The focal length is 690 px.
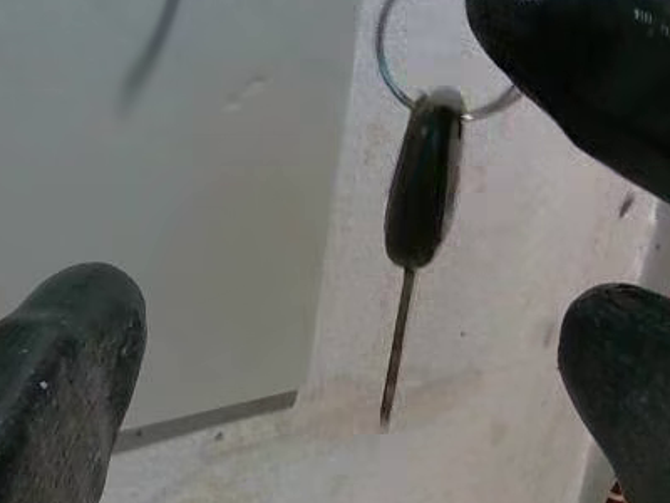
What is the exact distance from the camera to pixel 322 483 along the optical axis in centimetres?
32.5

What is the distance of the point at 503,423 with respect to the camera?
1.348 feet

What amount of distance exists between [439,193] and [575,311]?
0.045 metres

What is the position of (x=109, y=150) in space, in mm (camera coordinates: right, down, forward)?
(-68, -31, 204)

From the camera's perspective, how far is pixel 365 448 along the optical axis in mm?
337

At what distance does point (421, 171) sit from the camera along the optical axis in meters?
0.137

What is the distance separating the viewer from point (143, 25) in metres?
0.198

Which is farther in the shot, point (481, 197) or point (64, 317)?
point (481, 197)

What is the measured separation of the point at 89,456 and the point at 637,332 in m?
0.069

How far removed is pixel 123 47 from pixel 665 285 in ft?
1.273

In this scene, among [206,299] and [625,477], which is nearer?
[625,477]

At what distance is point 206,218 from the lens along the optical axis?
23.3cm

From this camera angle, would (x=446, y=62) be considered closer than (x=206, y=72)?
No

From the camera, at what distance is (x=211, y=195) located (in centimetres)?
23.1

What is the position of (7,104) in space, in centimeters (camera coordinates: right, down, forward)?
(-8.9, -4.0, 18.2)

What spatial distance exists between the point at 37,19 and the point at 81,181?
0.047 metres

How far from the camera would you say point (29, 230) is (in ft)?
0.642

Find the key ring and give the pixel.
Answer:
[443,31]
